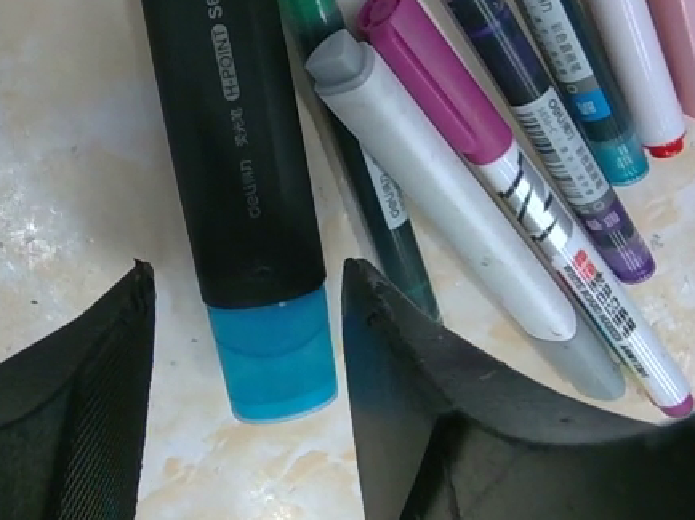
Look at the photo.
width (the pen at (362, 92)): 1.2 centimeters.
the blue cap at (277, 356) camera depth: 15.1 centimeters.
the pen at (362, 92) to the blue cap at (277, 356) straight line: 6.2 centimeters.
